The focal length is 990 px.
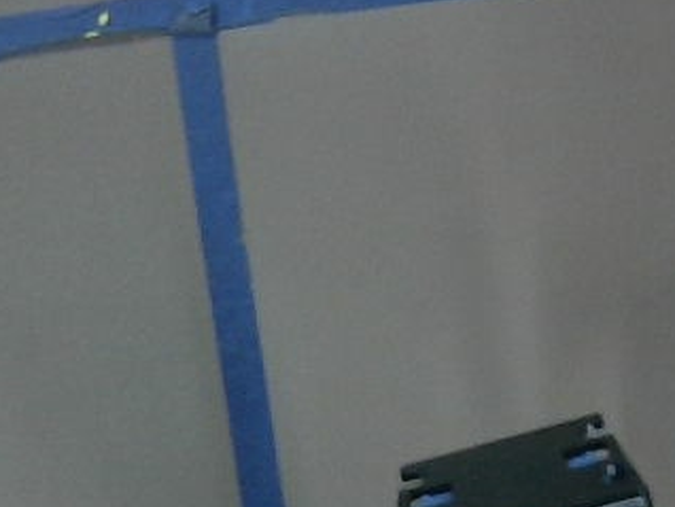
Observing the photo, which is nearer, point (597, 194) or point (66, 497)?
point (597, 194)

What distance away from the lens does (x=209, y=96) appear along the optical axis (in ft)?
0.75

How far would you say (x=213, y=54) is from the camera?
0.23 m

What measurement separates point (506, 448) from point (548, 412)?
7.5 centimetres

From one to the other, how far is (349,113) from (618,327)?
0.08 m

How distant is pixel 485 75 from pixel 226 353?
0.280ft

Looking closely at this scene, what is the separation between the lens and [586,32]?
8.38 inches

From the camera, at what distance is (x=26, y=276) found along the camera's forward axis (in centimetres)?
23.7

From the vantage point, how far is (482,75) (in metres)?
0.22

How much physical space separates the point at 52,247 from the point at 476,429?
0.10 metres

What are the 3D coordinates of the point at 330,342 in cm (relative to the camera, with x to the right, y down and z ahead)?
(-0.2, 2.0, 22.5)

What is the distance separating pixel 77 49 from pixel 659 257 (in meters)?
0.14

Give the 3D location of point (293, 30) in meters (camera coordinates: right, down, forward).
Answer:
(-0.009, -0.049, 0.224)

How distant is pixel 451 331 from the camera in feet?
0.72

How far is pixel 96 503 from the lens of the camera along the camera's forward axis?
236mm

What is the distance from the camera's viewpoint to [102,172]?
23.3 centimetres

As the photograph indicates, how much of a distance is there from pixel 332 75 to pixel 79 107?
5.7 centimetres

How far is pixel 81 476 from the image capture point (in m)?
0.24

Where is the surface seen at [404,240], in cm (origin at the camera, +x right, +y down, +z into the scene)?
(1.5, -0.3, 22.1)

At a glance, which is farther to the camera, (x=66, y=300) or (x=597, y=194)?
(x=66, y=300)
